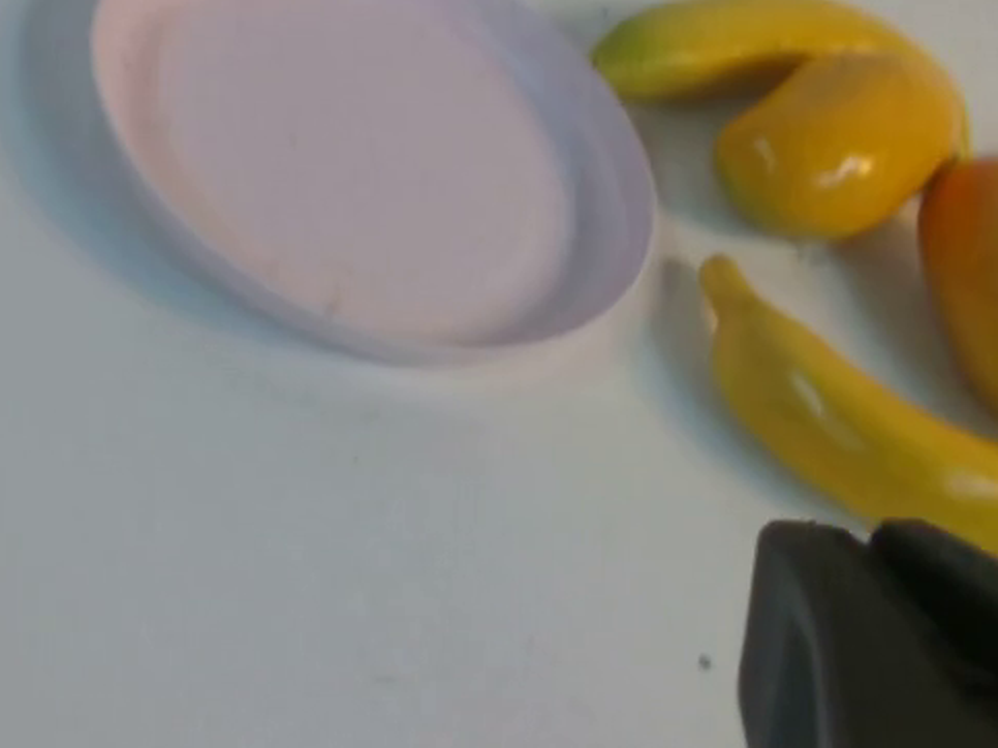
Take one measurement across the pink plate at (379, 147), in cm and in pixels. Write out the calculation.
Physical size ≈ 18.3 cm
Edge pixels: (100, 8), (636, 276)
Size in pixels = √((636 - 100)² + (276 - 8)²) = 599 px
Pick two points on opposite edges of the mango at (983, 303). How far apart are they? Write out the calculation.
Physical size ≈ 8.8 cm
Edge pixels: (983, 160), (983, 399)
Size in pixels = 399 - 160 = 239 px
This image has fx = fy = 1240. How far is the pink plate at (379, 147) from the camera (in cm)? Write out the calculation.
Depth = focal length · physical size / size in pixels = 1240 · 18.3 / 599 = 37.9 cm
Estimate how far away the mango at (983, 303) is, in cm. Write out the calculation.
Depth = focal length · physical size / size in pixels = 1240 · 8.8 / 239 = 45.7 cm
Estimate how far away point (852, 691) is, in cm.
8.2
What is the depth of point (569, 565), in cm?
33.7
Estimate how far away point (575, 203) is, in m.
0.42
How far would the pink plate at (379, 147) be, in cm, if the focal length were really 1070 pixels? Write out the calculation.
Depth = focal length · physical size / size in pixels = 1070 · 18.3 / 599 = 32.7 cm
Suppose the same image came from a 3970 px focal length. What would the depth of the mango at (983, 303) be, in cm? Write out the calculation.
Depth = focal length · physical size / size in pixels = 3970 · 8.8 / 239 = 146.2 cm
